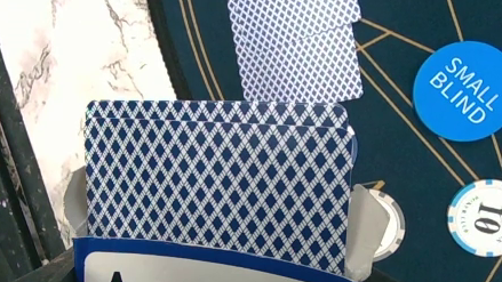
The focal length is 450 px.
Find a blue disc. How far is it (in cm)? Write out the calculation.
Location: (468, 81)
Endpoints: (431, 55), (501, 126)
Size in the image = sqrt((501 - 431)^2 + (126 - 55)^2) = 100 px
Physical size ≈ 5.0 cm
Depth = focal length * physical size / size in the image = 450 * 5.0 / 100 = 22.5 cm
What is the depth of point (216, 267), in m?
0.100
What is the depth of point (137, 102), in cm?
10.3
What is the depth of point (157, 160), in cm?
10.1
